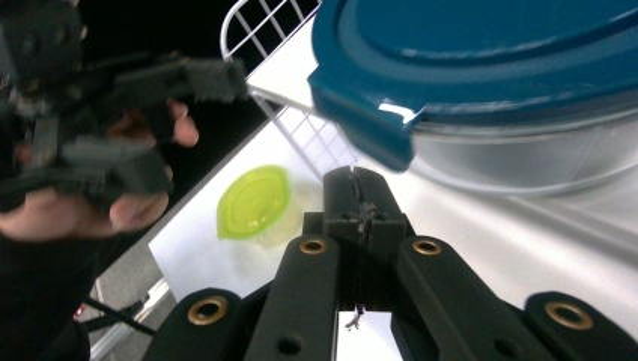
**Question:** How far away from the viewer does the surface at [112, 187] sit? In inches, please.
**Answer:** The estimated depth of the surface at [112, 187] from the camera is 5.7 inches.

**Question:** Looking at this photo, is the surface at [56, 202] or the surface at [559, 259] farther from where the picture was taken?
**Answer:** Of the surface at [56, 202] and the surface at [559, 259], the one with the larger depth is the surface at [559, 259].

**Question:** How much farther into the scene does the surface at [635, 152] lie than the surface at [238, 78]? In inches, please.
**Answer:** The surface at [635, 152] is more remote from the camera than the surface at [238, 78] by 3.3 inches.

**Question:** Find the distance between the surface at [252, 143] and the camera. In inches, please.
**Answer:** The surface at [252, 143] is at a depth of 22.6 inches.

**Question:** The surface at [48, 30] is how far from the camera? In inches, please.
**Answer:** From the lens, the surface at [48, 30] is about 6.4 inches away.

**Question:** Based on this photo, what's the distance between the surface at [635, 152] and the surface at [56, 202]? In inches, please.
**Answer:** The 3D distance between the surface at [635, 152] and the surface at [56, 202] comes to 18.0 inches.

